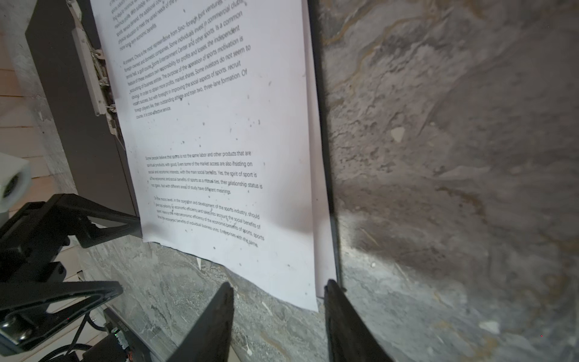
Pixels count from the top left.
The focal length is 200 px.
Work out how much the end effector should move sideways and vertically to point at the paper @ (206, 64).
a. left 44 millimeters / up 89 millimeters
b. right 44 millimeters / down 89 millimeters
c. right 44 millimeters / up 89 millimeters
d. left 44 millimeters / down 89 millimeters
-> a.
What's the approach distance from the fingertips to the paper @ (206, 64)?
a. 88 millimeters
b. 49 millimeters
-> a.
